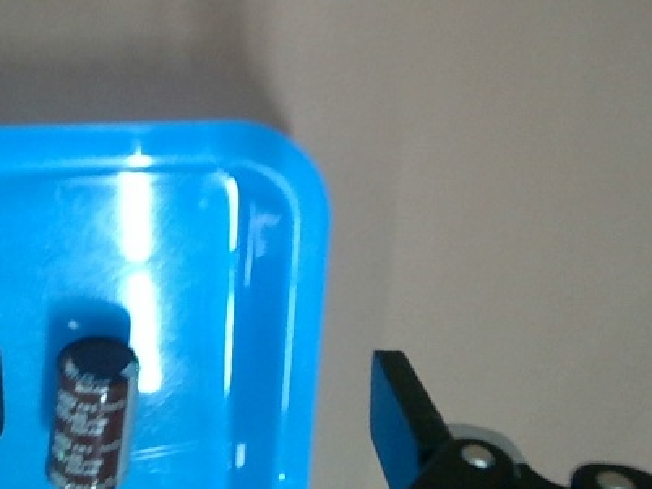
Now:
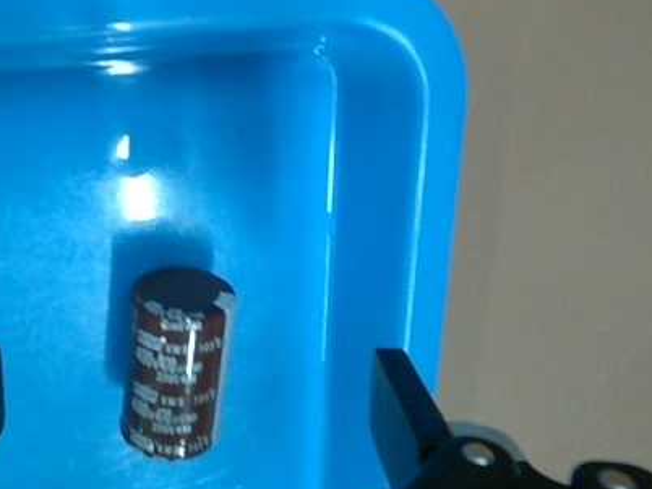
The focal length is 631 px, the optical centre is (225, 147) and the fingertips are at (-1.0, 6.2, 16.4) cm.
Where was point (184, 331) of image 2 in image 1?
[93, 393]
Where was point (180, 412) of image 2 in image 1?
[89, 457]
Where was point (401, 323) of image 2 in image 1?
[278, 400]
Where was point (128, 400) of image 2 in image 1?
[50, 445]
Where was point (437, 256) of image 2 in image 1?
[307, 349]
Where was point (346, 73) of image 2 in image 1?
[244, 194]
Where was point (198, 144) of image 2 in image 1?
[121, 242]
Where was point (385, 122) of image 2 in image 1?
[271, 237]
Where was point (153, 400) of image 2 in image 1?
[67, 447]
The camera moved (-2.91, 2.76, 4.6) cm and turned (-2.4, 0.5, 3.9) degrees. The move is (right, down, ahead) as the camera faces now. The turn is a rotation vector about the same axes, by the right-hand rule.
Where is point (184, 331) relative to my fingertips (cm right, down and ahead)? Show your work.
In image 1: (93, 393)
Lens distortion: small
Without the rotation = (93, 393) rotated by (2.4, -0.5, -3.9) degrees = (105, 372)
Parallax in x = 105 - 184 = -79 px
Pixels from centre = 105 - 225 = -120 px
Depth = (focal length · move right - pixels from centre · move ahead) / parallax = (631 · (-2.91) - (-120) · 4.6) / (-79) = (-1836.21 - (-552)) / (-79) = -1284.21 / (-79) = 16.3 cm
Right of the camera = (x - centre x) · depth / focal length = (184 - 225) · 16.3 / 631 = -1.1 cm
Down from the camera = (y - centre y) · depth / focal length = (331 - 147) · 16.3 / 631 = 4.8 cm
From the fingertips = (right, down, depth) - fingertips = (-1.1, 4.8, 16.3) - (-1.0, 6.2, 16.4) = (-0.1, -1.4, -0.1) cm
Would closing now pinch that exact spot? maybe
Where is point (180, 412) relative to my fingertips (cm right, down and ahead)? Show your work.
In image 1: (89, 457)
Lens distortion: small
Without the rotation = (89, 457) rotated by (2.4, -0.5, -3.9) degrees = (106, 434)
Parallax in x = 106 - 180 = -74 px
Pixels from centre = 106 - 225 = -119 px
Depth = (focal length · move right - pixels from centre · move ahead) / parallax = (631 · (-2.91) - (-119) · 4.6) / (-74) = (-1836.21 - (-547.4)) / (-74) = -1288.81 / (-74) = 17.4 cm
Right of the camera = (x - centre x) · depth / focal length = (180 - 225) · 17.4 / 631 = -1.2 cm
Down from the camera = (y - centre y) · depth / focal length = (412 - 147) · 17.4 / 631 = 7.3 cm
From the fingertips = (right, down, depth) - fingertips = (-1.2, 7.3, 17.4) - (-1.0, 6.2, 16.4) = (-0.2, 1.1, 1.0) cm
Would closing now pinch that exact spot? maybe
